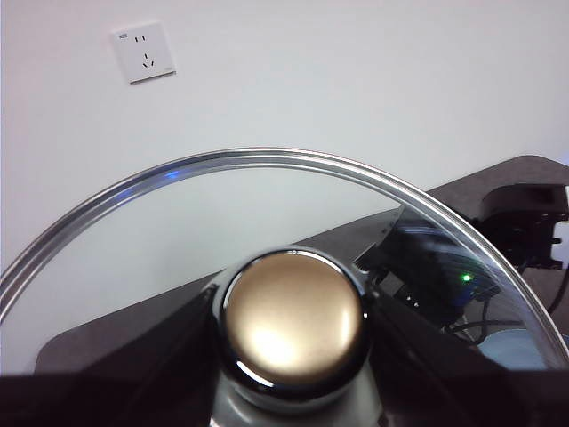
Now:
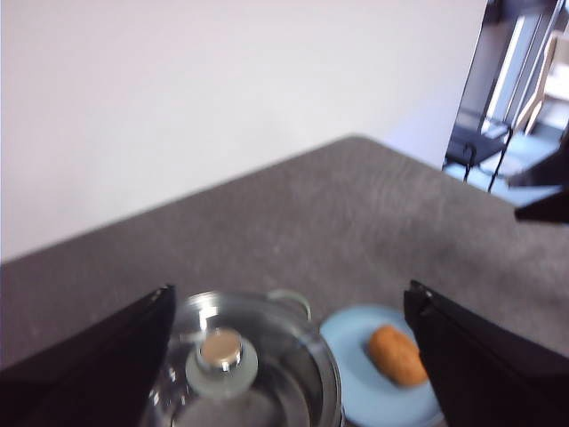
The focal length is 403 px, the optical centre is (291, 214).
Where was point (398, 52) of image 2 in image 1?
out of view
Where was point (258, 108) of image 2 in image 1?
[421, 137]
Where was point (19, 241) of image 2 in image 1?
[235, 250]
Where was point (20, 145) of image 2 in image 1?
[240, 180]
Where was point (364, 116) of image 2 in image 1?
[539, 134]
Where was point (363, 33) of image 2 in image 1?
[532, 52]
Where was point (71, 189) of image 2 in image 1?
[271, 212]
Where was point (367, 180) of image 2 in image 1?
hidden
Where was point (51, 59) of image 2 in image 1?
[262, 116]
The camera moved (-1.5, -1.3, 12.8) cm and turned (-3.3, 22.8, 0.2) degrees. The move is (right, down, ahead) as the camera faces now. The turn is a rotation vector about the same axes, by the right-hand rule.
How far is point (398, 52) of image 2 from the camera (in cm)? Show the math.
Match in image 1: out of view, so can't triangulate
Depth ≈ 123.7 cm
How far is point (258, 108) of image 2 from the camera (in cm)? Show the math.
Match in image 1: (421, 137)
Lens distortion: small
Corrected for the turn = (421, 137) rotated by (3.3, -22.8, -0.2) degrees = (257, 116)
Disparity in y = 116 - 108 = 8 px, too small to triangulate
Depth ≈ 97.5 cm
